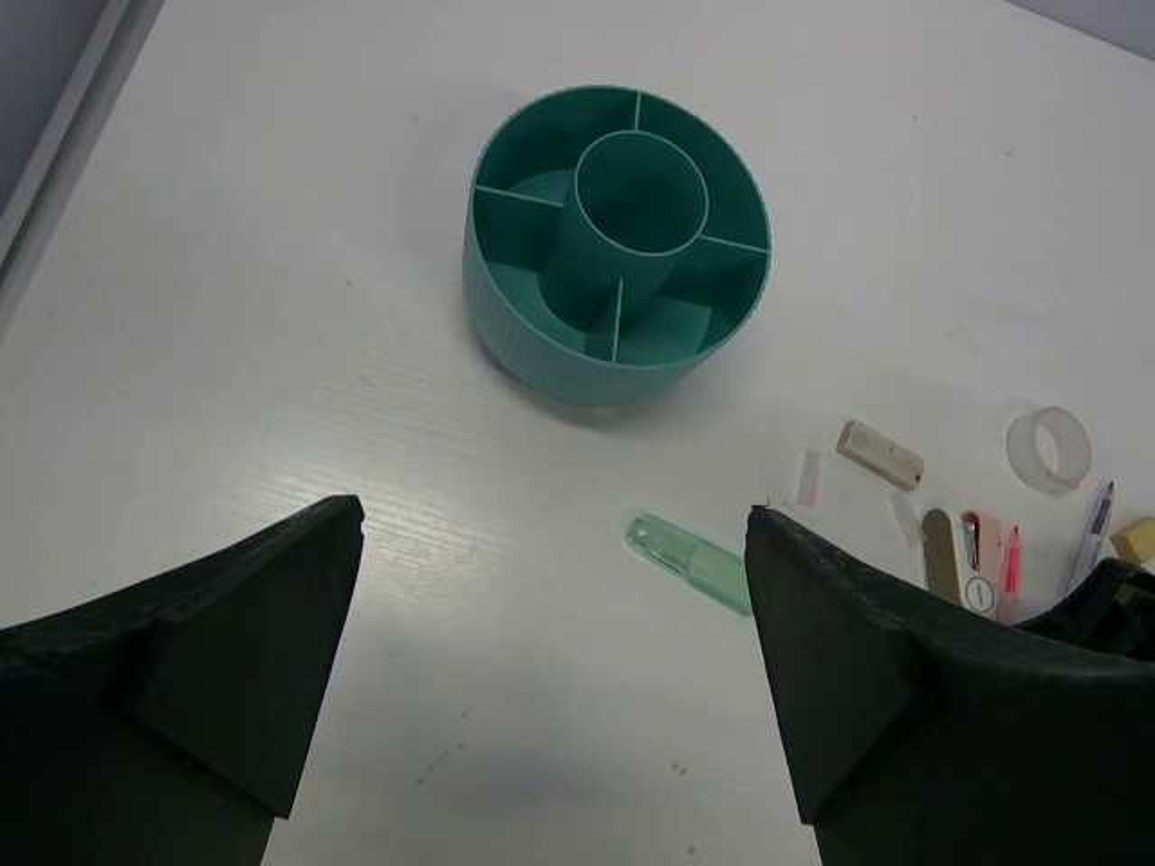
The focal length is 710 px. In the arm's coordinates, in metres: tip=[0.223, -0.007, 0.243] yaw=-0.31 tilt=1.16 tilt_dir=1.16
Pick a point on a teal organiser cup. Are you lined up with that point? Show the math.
Teal organiser cup: at (535, 343)
Where the gripper would land if lowered straight down: (463, 586)
Error right in the picture ≈ 0.020 m
Error up in the picture ≈ 0.104 m
Picture right, in the arm's axes = (cos(yaw), sin(yaw)) = (cos(-0.31), sin(-0.31)) = (0.952, -0.305)
Picture up, in the arm's axes = (-sin(yaw), cos(yaw)) = (0.305, 0.952)
Move = error right * picture right + error up * picture up = 0.020 * (0.952, -0.305) + 0.104 * (0.305, 0.952) = (0.051, 0.093) m
New position = tip + move = (0.223, -0.007) + (0.051, 0.093) = (0.274, 0.086) m
Length of the move = sqrt(0.051^2 + 0.093^2) = 0.106 m
Lined up (within 0.02 m)? 0.106 >= 0.02, so no
